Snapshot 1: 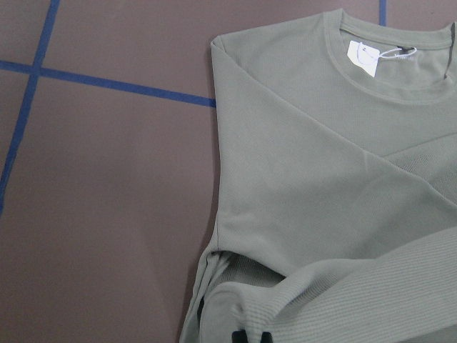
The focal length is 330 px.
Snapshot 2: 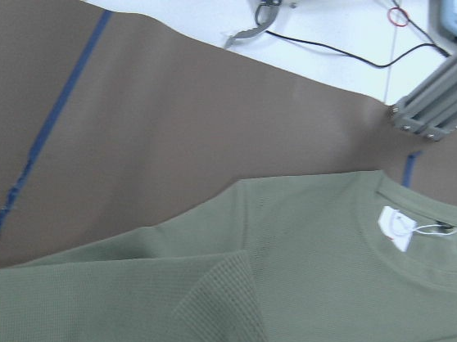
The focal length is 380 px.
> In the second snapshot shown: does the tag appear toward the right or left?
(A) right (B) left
A
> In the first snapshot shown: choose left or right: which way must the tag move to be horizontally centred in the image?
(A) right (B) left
B
